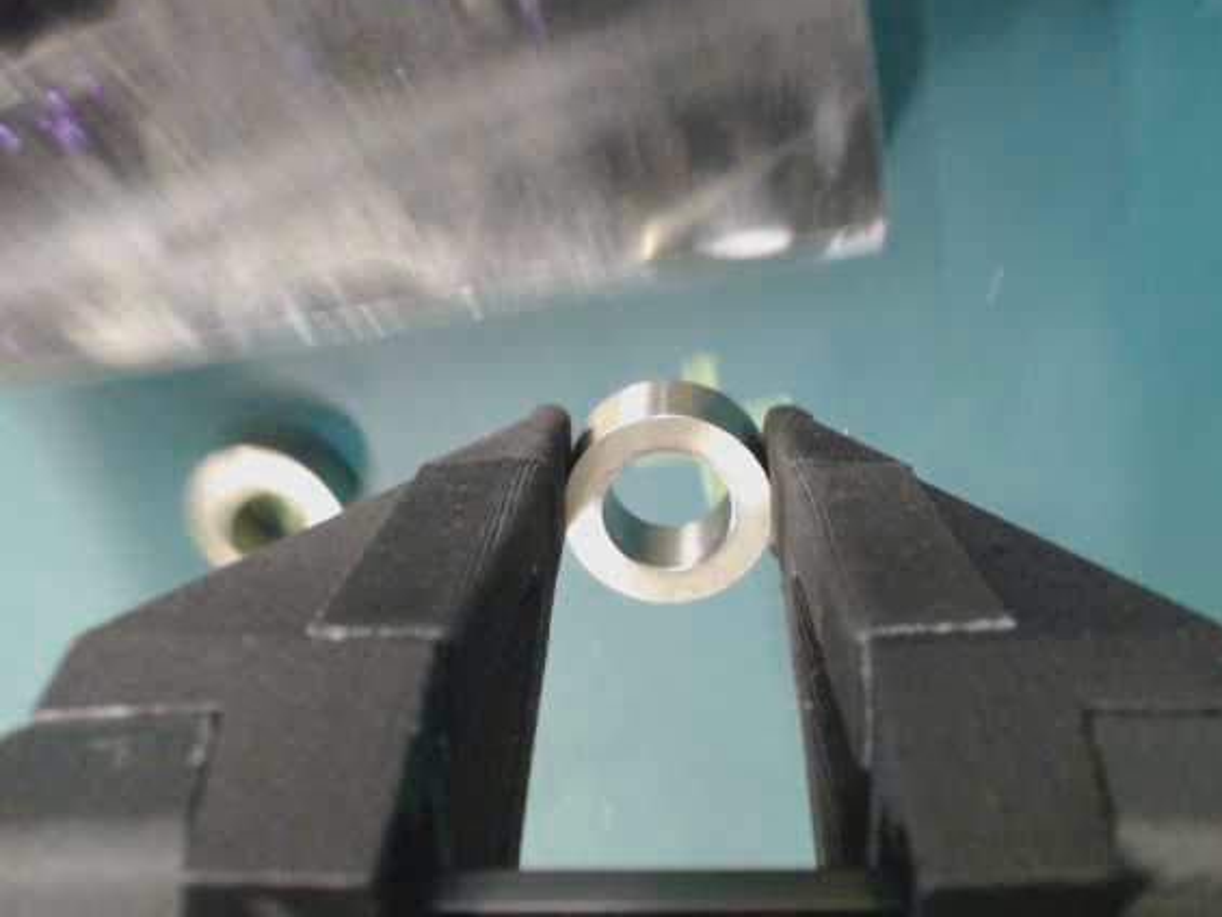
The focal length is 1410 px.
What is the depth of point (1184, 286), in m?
0.222
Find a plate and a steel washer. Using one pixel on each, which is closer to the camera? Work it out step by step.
Plate: at (433, 94), depth ≈ 18.6 cm
Steel washer: at (673, 578), depth ≈ 16.4 cm
Comparison: 16.4 < 18.6
Closer to the camera: steel washer
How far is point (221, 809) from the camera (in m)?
0.079
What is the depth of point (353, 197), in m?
0.192
